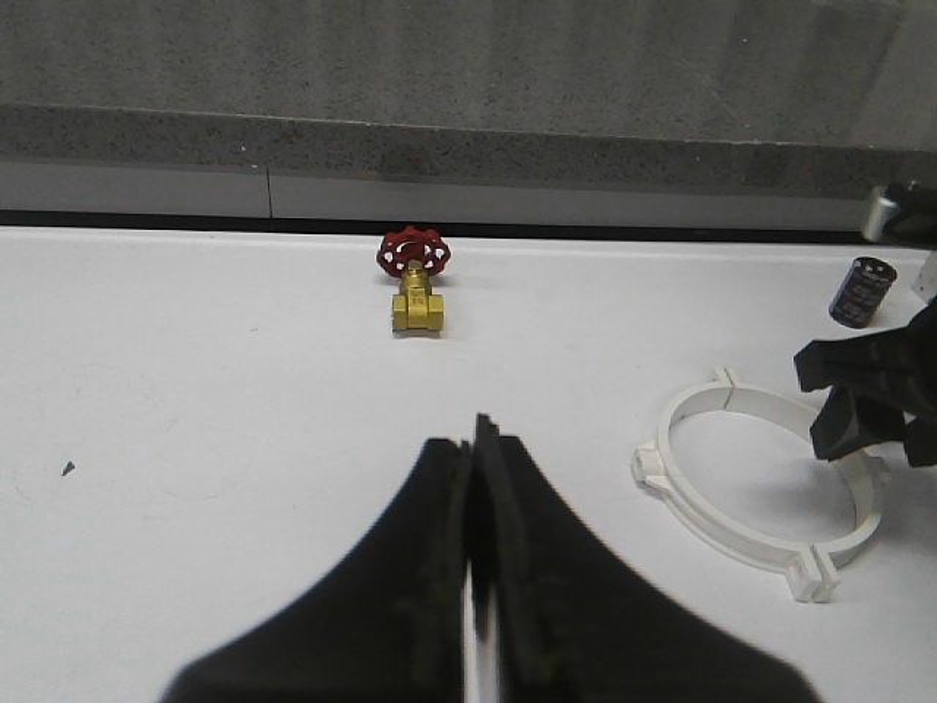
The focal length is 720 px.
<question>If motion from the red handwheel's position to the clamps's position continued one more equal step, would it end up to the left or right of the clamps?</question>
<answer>right</answer>
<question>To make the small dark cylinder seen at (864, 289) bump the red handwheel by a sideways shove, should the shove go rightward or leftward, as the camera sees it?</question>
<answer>leftward</answer>
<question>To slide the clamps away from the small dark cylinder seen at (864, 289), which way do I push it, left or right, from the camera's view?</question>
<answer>left</answer>
